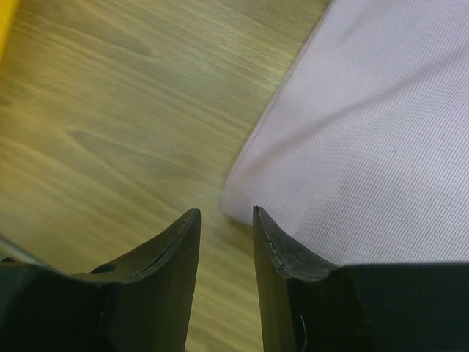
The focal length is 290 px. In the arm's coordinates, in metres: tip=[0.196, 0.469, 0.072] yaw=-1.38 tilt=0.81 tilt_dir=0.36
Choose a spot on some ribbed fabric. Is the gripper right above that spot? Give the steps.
Ribbed fabric: at (354, 158)
Where the gripper would land: (239, 203)
Error right in the image ≈ 0.071 m
Error up in the image ≈ 0.028 m
Image right, in the arm's axes = (cos(yaw), sin(yaw)) = (cos(-1.38), sin(-1.38)) = (0.190, -0.982)
Image up, in the arm's axes = (-sin(yaw), cos(yaw)) = (0.982, 0.190)
Move = error right × image right + error up × image up = 0.071 × (0.190, -0.982) + 0.028 × (0.982, 0.190) = (0.041, -0.064) m
Goal = tip + move = (0.196, 0.469) + (0.041, -0.064) = (0.237, 0.405) m
Distance to move = √(0.041² + (-0.064)²) = 0.076 m
Lined up (within 0.02 m)? 0.076 ≥ 0.02, so no
